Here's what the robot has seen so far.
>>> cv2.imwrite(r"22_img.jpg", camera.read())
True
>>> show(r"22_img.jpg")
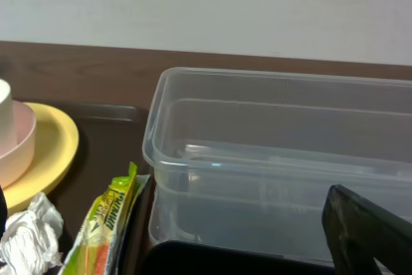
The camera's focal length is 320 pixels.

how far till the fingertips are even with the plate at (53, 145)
About 23.6 cm.
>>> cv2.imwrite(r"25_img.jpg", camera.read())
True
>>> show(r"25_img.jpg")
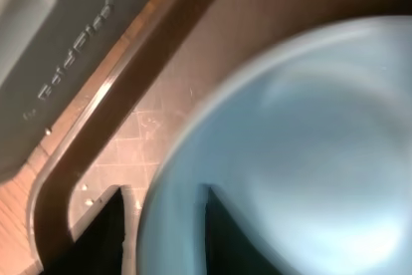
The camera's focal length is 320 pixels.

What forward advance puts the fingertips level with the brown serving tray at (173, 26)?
About 6.6 cm.
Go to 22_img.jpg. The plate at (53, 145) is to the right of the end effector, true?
No.
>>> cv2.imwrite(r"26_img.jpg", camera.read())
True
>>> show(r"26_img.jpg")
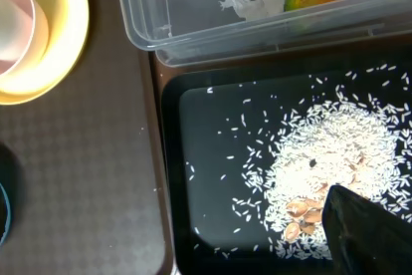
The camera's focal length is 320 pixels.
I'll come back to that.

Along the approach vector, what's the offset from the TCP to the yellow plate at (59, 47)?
About 28.1 cm.
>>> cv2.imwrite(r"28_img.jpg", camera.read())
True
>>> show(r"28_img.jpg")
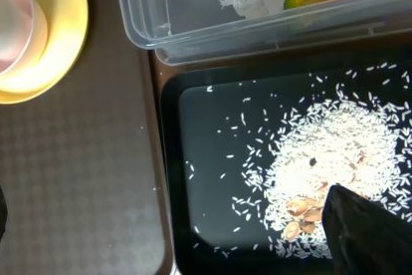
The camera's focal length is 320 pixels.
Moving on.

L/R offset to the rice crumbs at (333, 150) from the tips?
Right by 15.6 cm.
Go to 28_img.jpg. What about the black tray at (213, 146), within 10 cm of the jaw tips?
No.
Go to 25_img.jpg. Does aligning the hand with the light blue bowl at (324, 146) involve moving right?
Yes.
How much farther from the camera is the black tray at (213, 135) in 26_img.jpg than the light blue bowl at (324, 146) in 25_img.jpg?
21.1 cm.
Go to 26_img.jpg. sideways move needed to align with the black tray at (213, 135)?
Right by 5.1 cm.
